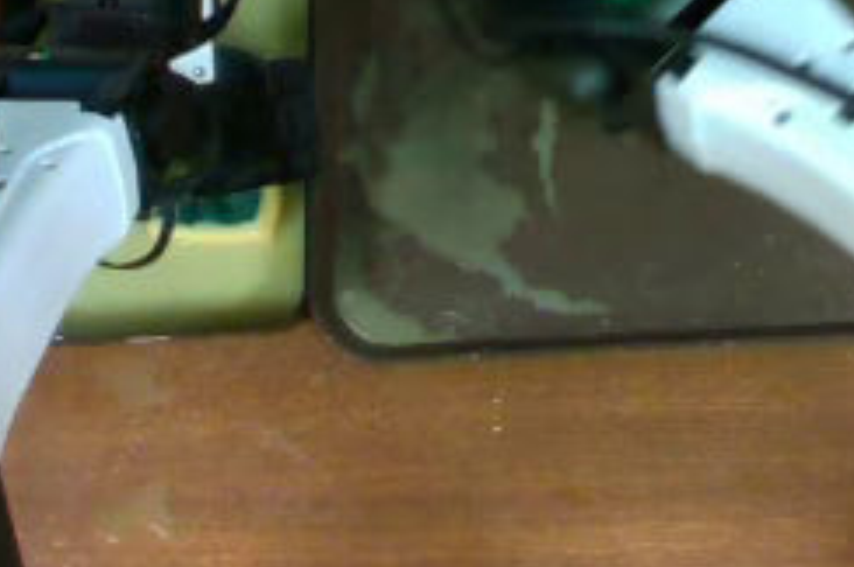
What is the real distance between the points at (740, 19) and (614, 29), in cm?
4.2
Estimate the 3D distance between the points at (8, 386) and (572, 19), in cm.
21.7
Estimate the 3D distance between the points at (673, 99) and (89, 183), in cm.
22.3
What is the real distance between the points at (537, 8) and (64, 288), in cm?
19.7
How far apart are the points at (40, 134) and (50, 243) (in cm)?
5.0
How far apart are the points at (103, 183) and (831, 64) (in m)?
0.275
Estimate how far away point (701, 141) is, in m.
0.531
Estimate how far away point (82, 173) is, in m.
0.580
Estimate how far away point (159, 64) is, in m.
0.656
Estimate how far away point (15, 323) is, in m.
0.522
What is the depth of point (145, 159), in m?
0.637
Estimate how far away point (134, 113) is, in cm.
62.3
